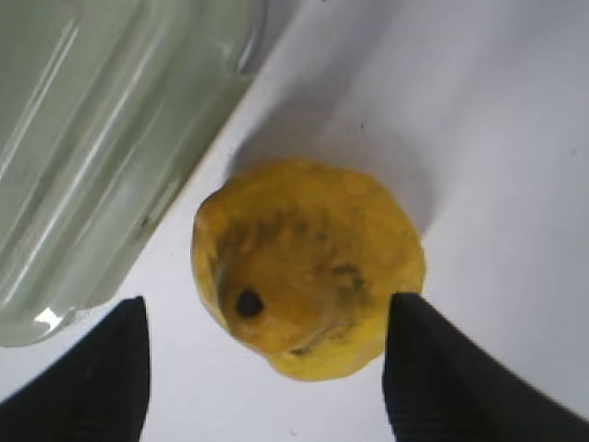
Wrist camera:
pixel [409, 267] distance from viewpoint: 169 mm
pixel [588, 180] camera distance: 199 mm
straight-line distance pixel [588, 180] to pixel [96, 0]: 176 mm
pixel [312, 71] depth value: 193 mm
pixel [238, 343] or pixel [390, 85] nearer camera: pixel [390, 85]
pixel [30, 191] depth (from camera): 207 mm
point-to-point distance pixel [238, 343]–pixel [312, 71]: 112 mm
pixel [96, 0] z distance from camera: 188 mm
